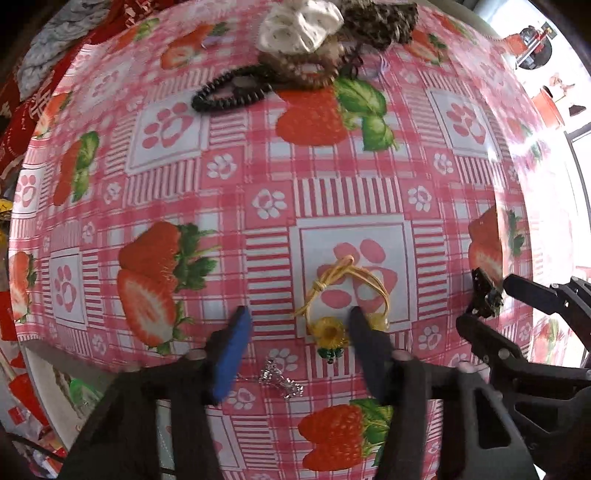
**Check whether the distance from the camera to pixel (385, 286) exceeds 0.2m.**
no

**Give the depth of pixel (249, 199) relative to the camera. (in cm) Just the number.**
11

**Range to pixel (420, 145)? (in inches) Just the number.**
5

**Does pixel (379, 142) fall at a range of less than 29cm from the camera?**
yes

